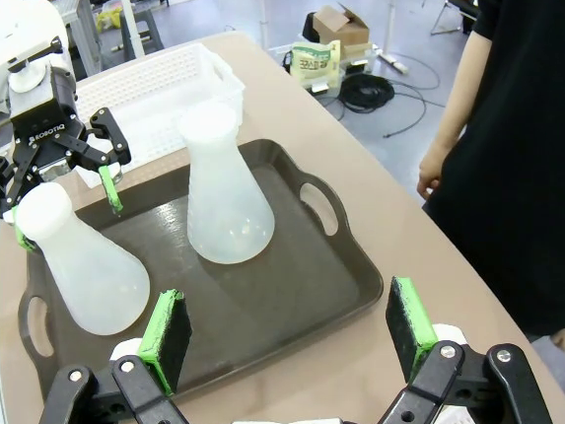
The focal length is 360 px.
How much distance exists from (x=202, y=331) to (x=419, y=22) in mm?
3432

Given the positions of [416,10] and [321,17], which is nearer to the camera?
[321,17]

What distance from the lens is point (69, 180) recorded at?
515 mm

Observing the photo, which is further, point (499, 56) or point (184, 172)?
point (184, 172)

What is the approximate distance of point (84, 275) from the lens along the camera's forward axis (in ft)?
0.95

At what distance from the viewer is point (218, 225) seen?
0.36 meters

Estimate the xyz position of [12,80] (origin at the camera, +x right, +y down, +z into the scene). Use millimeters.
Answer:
(-249, -121, 246)

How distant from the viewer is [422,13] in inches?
118.95

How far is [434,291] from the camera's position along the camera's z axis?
37.7cm

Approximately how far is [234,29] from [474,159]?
117.56 inches

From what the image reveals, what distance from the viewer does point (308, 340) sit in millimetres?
348

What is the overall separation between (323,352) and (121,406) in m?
0.28

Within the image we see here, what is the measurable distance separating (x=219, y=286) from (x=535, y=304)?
1.344 ft

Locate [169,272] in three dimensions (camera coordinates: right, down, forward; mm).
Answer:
(-133, 71, 402)

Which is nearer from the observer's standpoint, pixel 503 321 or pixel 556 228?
pixel 556 228

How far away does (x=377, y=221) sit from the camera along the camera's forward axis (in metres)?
0.44

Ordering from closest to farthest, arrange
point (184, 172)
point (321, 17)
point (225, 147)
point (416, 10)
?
1. point (225, 147)
2. point (184, 172)
3. point (321, 17)
4. point (416, 10)

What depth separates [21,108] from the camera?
25.0 centimetres

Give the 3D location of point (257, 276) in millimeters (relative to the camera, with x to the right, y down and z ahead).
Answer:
(-28, 72, 397)

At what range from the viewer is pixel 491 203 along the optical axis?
403mm

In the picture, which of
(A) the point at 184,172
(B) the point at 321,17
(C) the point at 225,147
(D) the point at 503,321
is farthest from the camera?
(B) the point at 321,17

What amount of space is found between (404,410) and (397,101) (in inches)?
86.88

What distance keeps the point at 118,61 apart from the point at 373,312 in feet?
9.85
